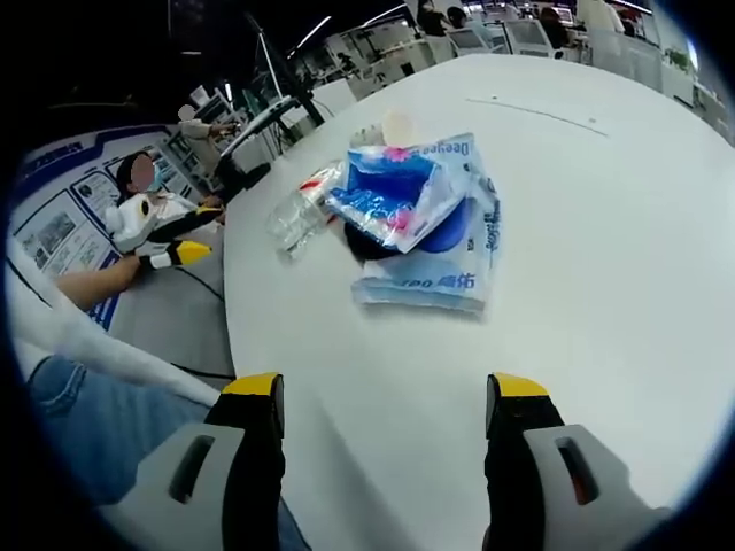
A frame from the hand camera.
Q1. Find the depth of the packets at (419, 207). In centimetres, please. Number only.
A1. 16.7

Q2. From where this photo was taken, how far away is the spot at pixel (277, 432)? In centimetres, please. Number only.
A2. 6.9

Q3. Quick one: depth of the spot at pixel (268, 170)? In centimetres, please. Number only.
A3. 61.6

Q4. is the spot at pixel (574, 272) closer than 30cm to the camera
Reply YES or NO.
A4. YES.

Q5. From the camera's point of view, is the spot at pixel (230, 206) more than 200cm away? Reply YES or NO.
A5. NO.

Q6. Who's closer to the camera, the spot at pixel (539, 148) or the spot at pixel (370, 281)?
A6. spot at pixel (370, 281)

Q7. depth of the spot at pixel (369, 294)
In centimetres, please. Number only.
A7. 18.9

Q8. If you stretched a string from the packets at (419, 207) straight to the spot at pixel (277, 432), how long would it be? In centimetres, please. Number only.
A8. 15.8

